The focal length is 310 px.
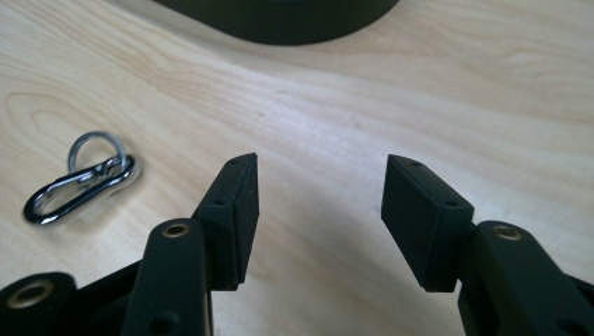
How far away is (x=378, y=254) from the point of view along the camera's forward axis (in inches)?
4.95

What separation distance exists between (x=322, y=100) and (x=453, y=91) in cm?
6.4

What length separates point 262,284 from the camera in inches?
4.90

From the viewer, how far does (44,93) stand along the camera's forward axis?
0.16 meters

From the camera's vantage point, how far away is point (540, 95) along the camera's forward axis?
0.478 ft

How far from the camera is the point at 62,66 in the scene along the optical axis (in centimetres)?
16.9

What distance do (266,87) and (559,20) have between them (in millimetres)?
159

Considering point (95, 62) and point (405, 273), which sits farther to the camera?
point (95, 62)

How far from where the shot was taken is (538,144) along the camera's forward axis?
0.14 m

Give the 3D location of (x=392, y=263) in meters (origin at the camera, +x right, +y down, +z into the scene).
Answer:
(0.040, 0.039, 0.124)

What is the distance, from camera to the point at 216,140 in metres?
0.15

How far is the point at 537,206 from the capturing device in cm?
12.9

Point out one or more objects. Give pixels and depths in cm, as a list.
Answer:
- key clip (79, 181): 13.5 cm

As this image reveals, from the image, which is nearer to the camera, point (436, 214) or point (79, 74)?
point (436, 214)

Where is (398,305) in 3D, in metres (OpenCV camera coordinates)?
(0.040, 0.054, 0.119)

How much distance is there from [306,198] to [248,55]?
8.5 centimetres

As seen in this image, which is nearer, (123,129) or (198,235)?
(198,235)

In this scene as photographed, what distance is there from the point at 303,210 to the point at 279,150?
0.03 meters
